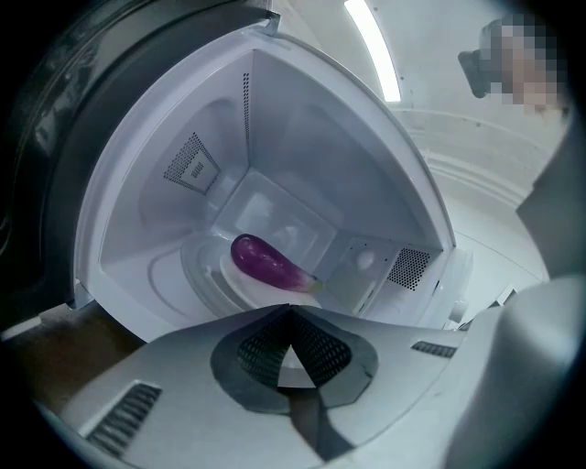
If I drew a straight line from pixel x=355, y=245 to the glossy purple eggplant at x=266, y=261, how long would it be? Roughly 20.0 cm.
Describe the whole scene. A wide-angle wrist camera looks past a grey gripper into an open white microwave. A shiny purple eggplant lies inside on a round surface. The room behind is pale, with a bright strip light overhead and a pixelated patch at the upper right.
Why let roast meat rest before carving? Resting helps the meat hold on to its juices when it is cut.
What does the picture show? A gripper is in front of an open microwave with a purple eggplant inside.
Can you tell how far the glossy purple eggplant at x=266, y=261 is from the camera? It's about 15.3 cm away.
